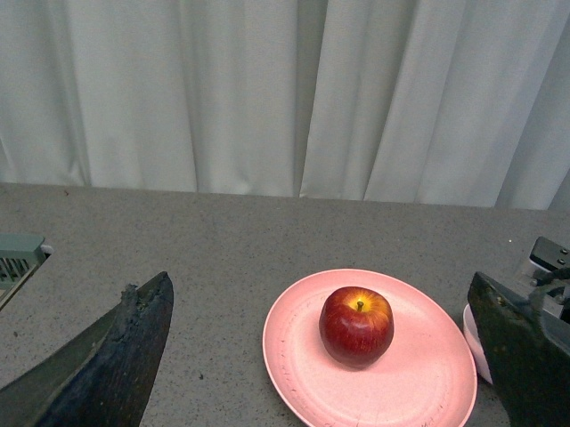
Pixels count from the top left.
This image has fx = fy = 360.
Give me the width of the apple, please.
(A) 76 mm (B) 44 mm
Answer:
A
How far is the plate from where the picture was taken?
(A) 369 mm (B) 223 mm (C) 135 mm (D) 81 mm
Answer:
A
Checking: how far is the apple from my camera right now?
(A) 613 mm (B) 350 mm
Answer:
B
